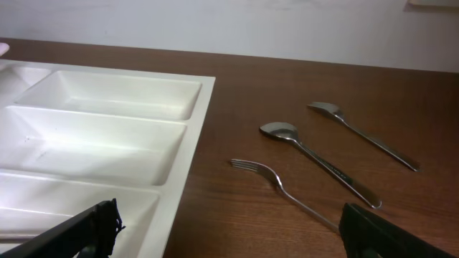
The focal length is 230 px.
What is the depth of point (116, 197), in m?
0.225
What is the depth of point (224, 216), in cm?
25.5
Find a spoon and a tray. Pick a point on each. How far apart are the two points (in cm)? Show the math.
Spoon: pixel (280, 131), depth ≈ 35.1 cm
Tray: pixel (101, 127), depth ≈ 31.0 cm
Offset across the image ≈ 24.8 cm
Depth offset = 35.1 - 31.0 = 4.1 cm
Distance = √(offset across the image² + depth offset²) = √(24.8² + 4.1²) = 25.1 cm
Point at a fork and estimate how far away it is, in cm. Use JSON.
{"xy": [328, 110], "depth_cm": 39.9}
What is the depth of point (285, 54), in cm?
58.0
